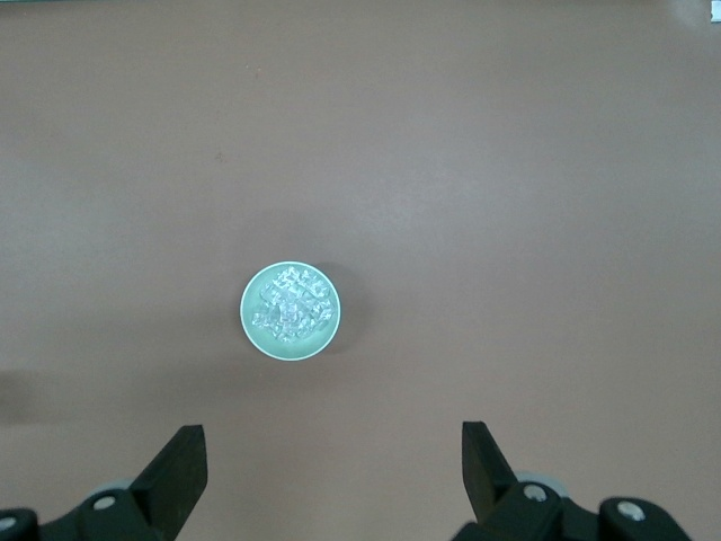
Check whether the distance from the camera to the surface at (480, 384) is below 50 centimeters. (yes/no)
=> no
Tell me the distance from the camera to the surface at (531, 81).
=> around 62.6 centimeters
Tell me the distance from the camera to the surface at (603, 457).
=> around 66.4 centimeters
Depth estimate for the surface at (239, 63), please.
=> around 61.6 centimeters
